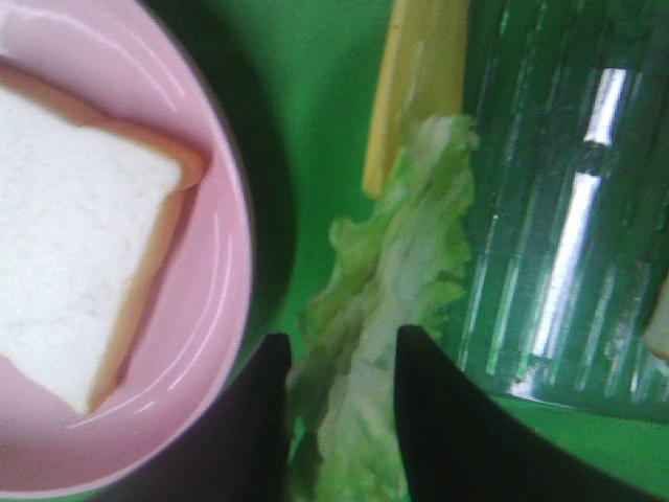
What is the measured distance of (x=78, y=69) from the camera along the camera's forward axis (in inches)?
7.24

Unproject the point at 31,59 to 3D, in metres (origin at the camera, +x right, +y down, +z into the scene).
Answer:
(-0.107, -0.061, 0.186)

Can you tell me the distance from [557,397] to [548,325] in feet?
0.098

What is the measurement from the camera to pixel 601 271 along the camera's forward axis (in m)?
0.184

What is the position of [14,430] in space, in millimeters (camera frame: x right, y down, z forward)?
(-133, 82, 219)

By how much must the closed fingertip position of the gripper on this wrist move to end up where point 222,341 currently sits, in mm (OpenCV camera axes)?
(-40, 8, 65)

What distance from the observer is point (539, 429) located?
20.3cm

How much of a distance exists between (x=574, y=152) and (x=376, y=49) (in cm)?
7.4

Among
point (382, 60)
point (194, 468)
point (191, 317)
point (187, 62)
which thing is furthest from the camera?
point (191, 317)

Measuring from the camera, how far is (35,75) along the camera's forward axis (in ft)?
0.613

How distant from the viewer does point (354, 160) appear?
0.187m

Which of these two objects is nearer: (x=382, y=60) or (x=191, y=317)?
(x=382, y=60)

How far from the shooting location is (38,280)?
186 mm

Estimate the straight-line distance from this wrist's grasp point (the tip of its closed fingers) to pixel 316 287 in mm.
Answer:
81

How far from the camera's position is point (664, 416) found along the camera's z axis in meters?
0.195

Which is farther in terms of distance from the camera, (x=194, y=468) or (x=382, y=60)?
(x=382, y=60)

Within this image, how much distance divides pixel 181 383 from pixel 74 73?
119mm

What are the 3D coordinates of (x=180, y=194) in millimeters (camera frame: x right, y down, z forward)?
(-54, -13, 182)

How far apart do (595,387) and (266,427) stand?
0.158 m

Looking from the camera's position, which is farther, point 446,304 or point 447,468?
point 446,304

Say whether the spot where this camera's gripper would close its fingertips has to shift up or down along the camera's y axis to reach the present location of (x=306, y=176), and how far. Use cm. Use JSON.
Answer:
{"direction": "up", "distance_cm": 5.2}

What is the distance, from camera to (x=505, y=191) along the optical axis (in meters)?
0.182

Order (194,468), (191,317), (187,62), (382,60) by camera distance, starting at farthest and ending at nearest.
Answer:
(191,317)
(382,60)
(187,62)
(194,468)

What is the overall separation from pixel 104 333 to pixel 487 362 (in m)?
0.142

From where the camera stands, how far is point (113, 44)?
0.179 meters

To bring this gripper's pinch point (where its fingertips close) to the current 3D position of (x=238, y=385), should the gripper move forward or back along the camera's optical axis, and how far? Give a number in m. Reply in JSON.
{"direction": "back", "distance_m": 0.028}

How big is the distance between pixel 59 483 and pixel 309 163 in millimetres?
156
